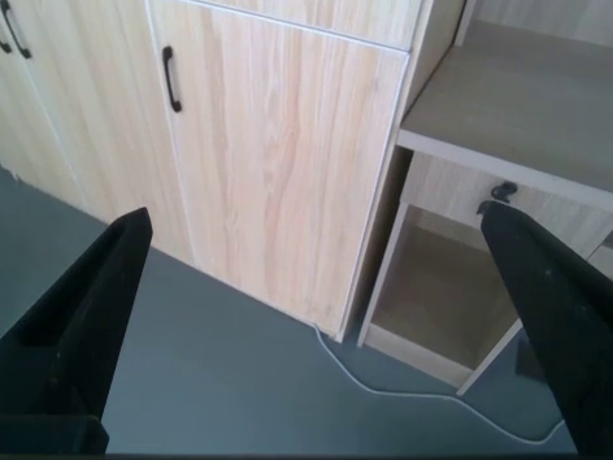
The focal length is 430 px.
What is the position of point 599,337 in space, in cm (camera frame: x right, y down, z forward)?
(5.7, 2.1, 8.7)

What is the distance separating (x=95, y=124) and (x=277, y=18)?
57.5 centimetres

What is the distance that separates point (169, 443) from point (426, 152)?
33.69 inches

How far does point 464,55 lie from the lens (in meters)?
0.816

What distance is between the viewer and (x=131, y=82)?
82.3cm

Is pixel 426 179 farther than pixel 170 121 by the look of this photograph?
No

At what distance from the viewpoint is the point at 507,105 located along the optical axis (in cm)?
71.2

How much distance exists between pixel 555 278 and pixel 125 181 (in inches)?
43.54

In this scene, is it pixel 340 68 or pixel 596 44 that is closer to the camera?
pixel 340 68

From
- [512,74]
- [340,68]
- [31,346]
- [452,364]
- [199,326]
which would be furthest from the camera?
[199,326]

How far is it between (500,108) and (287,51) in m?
0.350

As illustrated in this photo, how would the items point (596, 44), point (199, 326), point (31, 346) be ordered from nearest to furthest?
point (31, 346)
point (596, 44)
point (199, 326)

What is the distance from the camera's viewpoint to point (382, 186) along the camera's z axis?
2.414ft

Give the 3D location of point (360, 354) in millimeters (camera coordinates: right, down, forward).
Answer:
(143, 334, 1148)

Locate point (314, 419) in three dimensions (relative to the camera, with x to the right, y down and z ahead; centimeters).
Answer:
(2.0, 46.3, 103.5)

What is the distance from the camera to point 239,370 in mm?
1094

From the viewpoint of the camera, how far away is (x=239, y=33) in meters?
0.654

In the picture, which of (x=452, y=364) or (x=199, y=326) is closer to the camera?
(x=452, y=364)

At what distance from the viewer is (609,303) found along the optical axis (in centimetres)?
9.5

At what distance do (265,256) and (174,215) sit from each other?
0.266m

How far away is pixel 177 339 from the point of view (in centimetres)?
113.3

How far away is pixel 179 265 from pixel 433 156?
874 mm

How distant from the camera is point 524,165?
612 mm
